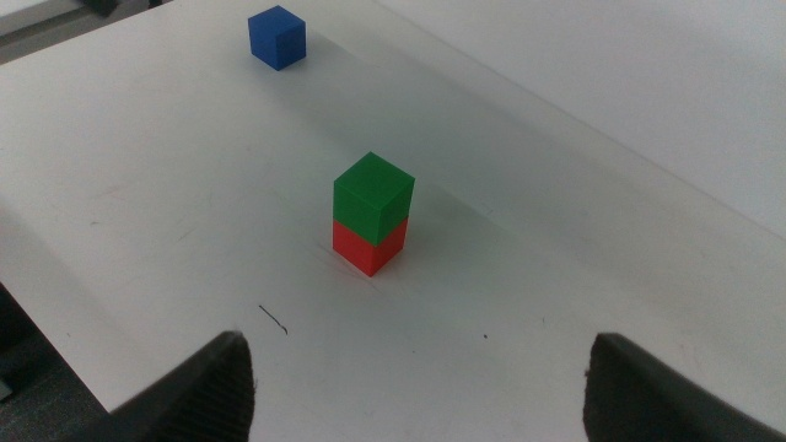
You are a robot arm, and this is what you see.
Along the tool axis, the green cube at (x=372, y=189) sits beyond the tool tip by 34.3 cm.
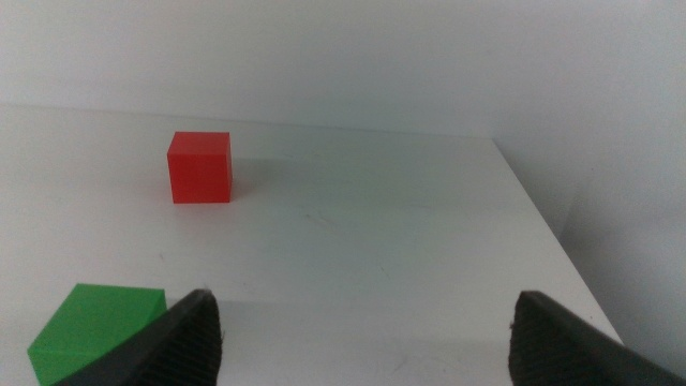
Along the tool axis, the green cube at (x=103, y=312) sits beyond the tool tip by 12.7 cm.
